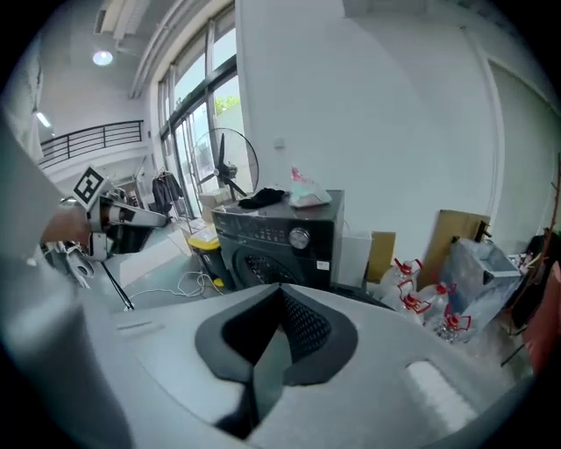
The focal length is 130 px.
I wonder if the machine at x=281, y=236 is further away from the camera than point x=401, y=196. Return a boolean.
false
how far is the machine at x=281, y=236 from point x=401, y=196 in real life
96.7 centimeters
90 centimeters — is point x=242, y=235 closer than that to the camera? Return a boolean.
true
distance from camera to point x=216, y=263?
102.0 centimeters
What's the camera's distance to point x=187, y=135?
205.6 centimeters
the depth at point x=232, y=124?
155.2 centimeters
